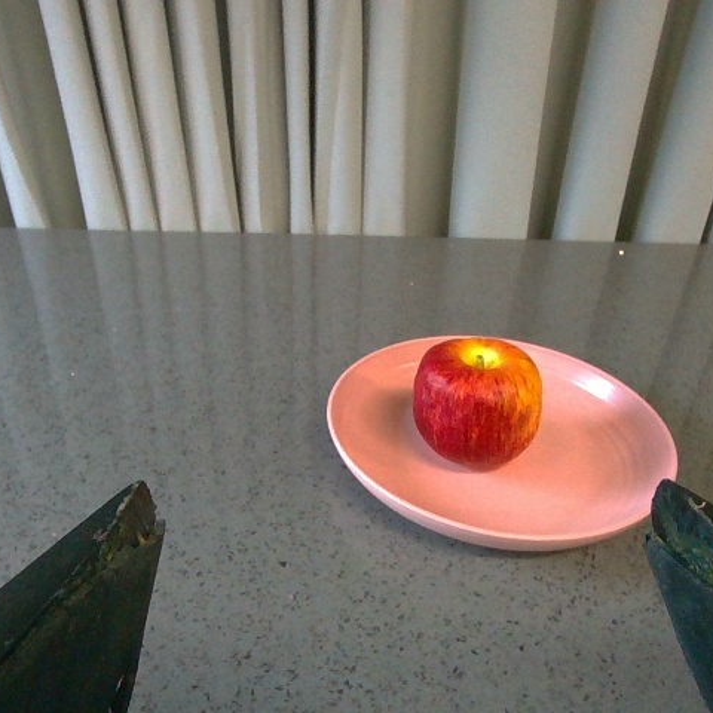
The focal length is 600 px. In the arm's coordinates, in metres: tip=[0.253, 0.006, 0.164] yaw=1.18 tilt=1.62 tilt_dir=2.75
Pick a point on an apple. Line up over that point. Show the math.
Apple: pixel (479, 401)
Spot straight below the gripper: below the image
Offset right in the image ≈ 0.066 m
Offset up in the image ≈ 0.176 m
Image right, in the arm's axes = (cos(yaw), sin(yaw)) = (cos(1.18), sin(1.18)) = (0.381, 0.925)
Image up, in the arm's axes = (-sin(yaw), cos(yaw)) = (-0.925, 0.381)
Move = offset right × image right + offset up × image up = 0.066 × (0.381, 0.925) + 0.176 × (-0.925, 0.381) = (-0.138, 0.128) m
New position = tip + move = (0.253, 0.006) + (-0.138, 0.128) = (0.115, 0.134) m
Distance to move = √((-0.138)² + 0.128²) = 0.188 m
Lined up before the move (within 0.02 m)? 0.188 ≥ 0.02, so no
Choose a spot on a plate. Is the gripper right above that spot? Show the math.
Plate: pixel (594, 474)
Spot straight below the gripper: below the image
Offset right in the image ≈ 0.140 m
Offset up in the image ≈ 0.184 m
Image right, in the arm's axes = (cos(yaw), sin(yaw)) = (cos(1.18), sin(1.18)) = (0.381, 0.925)
Image up, in the arm's axes = (-sin(yaw), cos(yaw)) = (-0.925, 0.381)
Move = offset right × image right + offset up × image up = 0.140 × (0.381, 0.925) + 0.184 × (-0.925, 0.381) = (-0.117, 0.200) m
New position = tip + move = (0.253, 0.006) + (-0.117, 0.200) = (0.136, 0.206) m
Distance to move = √((-0.117)² + 0.200²) = 0.232 m
Lined up (within 0.02 m)? 0.232 ≥ 0.02, so no
